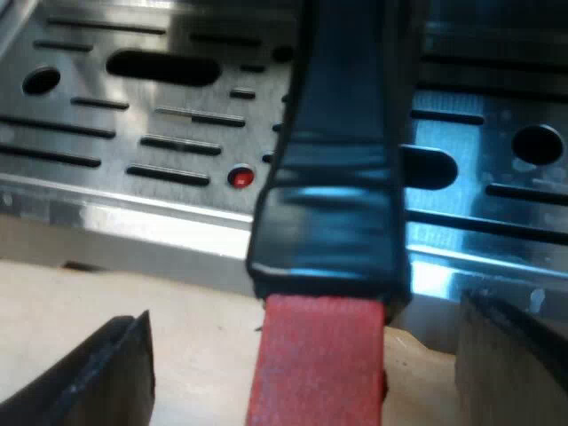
the holder handle at 342,177 z distance from camera:
94mm
closest between the spot at pixel 79,383 and the spot at pixel 393,352:
The spot at pixel 79,383
estimated depth of the spot at pixel 131,335:
102mm
the spot at pixel 538,314/the spot at pixel 395,33 farther from lens:
The spot at pixel 538,314
the spot at pixel 91,200 z distance from camera:
222mm
the spot at pixel 459,137 distance from lens:
217mm
